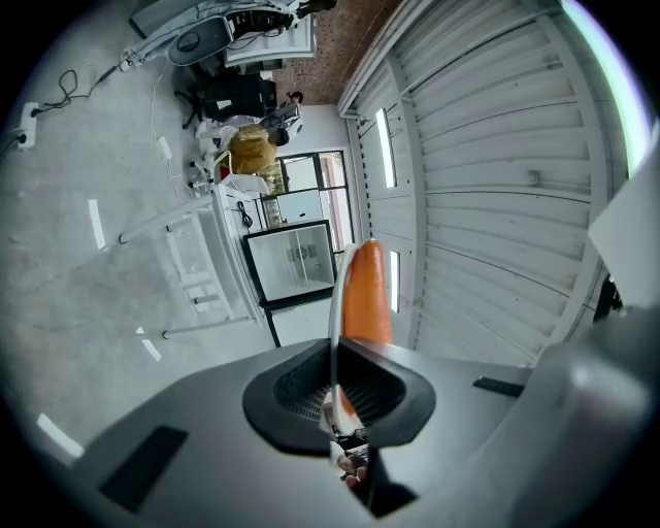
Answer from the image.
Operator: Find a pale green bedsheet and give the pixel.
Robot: This image doesn't seem to have a pale green bedsheet in it.
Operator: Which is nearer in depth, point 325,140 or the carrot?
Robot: The carrot.
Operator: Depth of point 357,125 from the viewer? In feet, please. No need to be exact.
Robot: About 10 feet.
